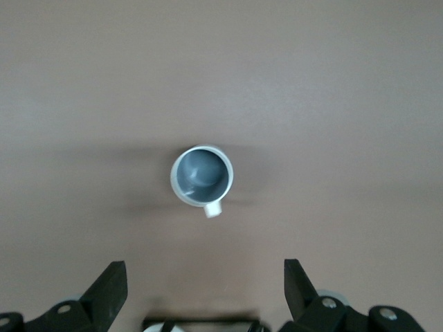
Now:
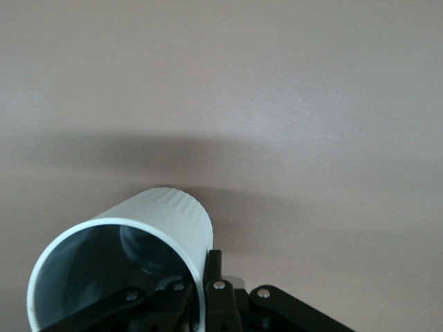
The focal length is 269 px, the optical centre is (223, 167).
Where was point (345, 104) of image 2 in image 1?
[273, 87]
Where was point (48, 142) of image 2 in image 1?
[124, 123]
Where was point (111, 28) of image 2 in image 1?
[151, 61]
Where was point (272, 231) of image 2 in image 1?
[243, 157]
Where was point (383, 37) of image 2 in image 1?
[288, 52]
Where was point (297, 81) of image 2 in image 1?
[247, 78]
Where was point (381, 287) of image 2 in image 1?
[304, 182]
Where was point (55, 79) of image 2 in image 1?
[124, 90]
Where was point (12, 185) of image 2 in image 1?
[107, 147]
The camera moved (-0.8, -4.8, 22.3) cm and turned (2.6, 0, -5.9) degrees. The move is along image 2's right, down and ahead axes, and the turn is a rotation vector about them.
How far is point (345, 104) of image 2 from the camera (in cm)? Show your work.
Match in image 1: (273, 87)
Lens distortion: small
Corrected for the turn = (273, 87) rotated by (-2.6, 0, 5.9) degrees = (280, 106)
Parallax in x = 280 − 345 = -65 px
Pixels from centre = 280 − 223 = 57 px
Depth = (focal length × move right − pixels from centre × move ahead) ÷ parallax = (269 × (-0.8) − 57 × 22.3) ÷ (-65) = (-215.2 − 1271.1) ÷ (-65) = -1486.3 ÷ (-65) = 22.9 cm
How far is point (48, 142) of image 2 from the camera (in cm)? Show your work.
Match in image 1: (124, 123)
Lens distortion: small
Corrected for the turn = (124, 123) rotated by (-2.6, 0, 5.9) degrees = (129, 126)
Parallax in x = 129 − 48 = 81 px
Pixels from centre = 129 − 223 = -94 px
Depth = (focal length × move right − pixels from centre × move ahead) ÷ parallax = (269 × (-0.8) − (-94) × 22.3) ÷ 81 = (-215.2 − (-2096.2)) ÷ 81 = 1881 ÷ 81 = 23.2 cm
